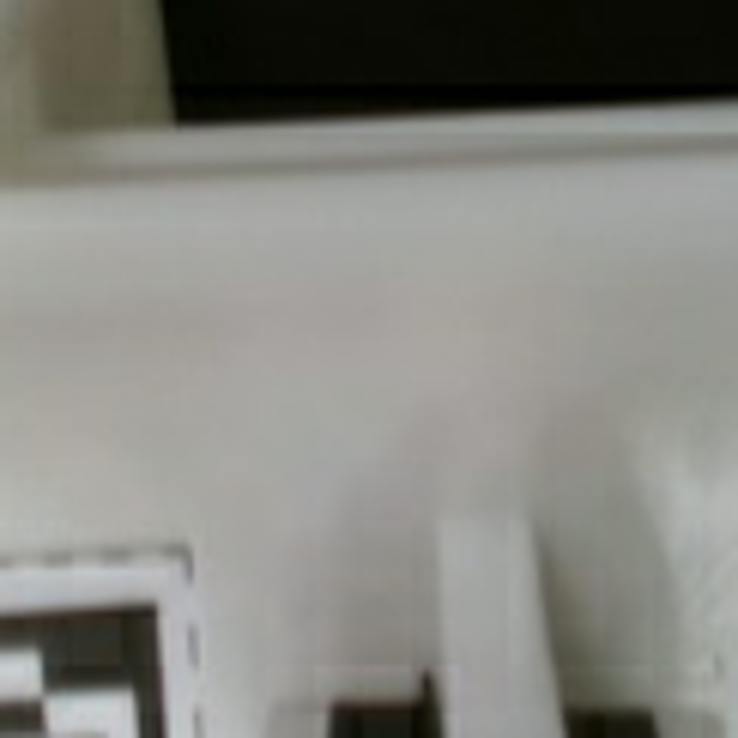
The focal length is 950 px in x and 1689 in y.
[request] Measure the shell located at <462, 329> to point <359, 75>, straight line. Round it.
[reply] approx. 0.04 metres
[request] Measure point <178, 438> to point <722, 589>, straight line. Round it.
[reply] approx. 0.06 metres
[request] Measure point <396, 638> to point <668, 275>, straight line. Round it.
[reply] approx. 0.04 metres
[request] Measure point <426, 63> to point <734, 432>, straight line. Round it.
[reply] approx. 0.05 metres
[request] what is distance of the shell located at <462, 329> to the camera
Round it.
[reply] approx. 0.10 metres
[request] Is point <178, 438> nearer than 0.05 metres to the camera or not? Reply YES or NO.
[reply] NO
[request] Judging by depth only, is point <426, 63> nearer to the viewer than point <734, 432>? Reply YES or NO.
[reply] NO
